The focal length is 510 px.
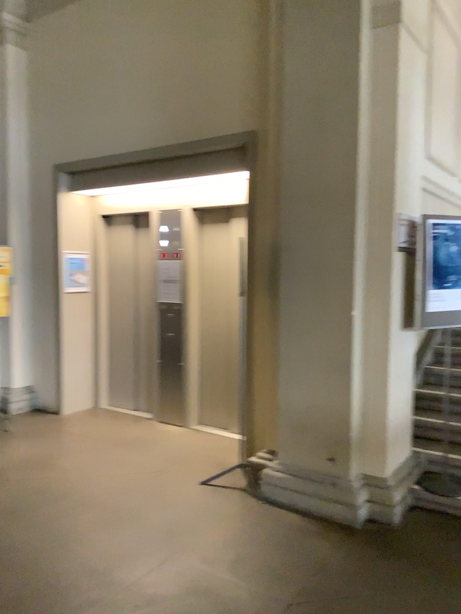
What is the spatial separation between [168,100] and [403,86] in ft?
6.86

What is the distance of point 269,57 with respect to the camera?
11.9 feet

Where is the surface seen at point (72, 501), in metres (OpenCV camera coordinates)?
(-1.06, 1.35, 3.42)

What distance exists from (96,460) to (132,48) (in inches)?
146

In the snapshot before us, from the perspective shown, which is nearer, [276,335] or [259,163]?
[276,335]

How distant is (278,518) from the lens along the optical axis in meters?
3.22

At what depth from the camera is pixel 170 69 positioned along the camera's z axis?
4496mm

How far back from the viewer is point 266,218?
3750 millimetres

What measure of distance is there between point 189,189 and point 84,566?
3285 mm

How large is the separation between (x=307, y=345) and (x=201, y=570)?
4.86ft

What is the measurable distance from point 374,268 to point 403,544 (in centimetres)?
165

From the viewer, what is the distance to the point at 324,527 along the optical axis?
3.10m

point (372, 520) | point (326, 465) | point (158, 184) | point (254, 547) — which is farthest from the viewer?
point (158, 184)

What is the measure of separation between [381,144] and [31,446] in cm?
371

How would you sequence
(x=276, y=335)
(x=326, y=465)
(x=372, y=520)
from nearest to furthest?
(x=372, y=520) < (x=326, y=465) < (x=276, y=335)

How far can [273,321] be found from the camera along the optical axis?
363 cm

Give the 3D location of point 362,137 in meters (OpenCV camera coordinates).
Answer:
(0.83, -1.02, 3.17)

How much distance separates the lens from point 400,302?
3.33 metres

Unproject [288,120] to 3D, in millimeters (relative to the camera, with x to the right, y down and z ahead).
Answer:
(389, -1199, 3385)

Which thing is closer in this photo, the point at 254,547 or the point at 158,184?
the point at 254,547

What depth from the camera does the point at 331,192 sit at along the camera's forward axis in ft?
10.6

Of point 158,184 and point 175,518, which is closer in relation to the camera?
point 175,518

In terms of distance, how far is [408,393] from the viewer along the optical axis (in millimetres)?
3596
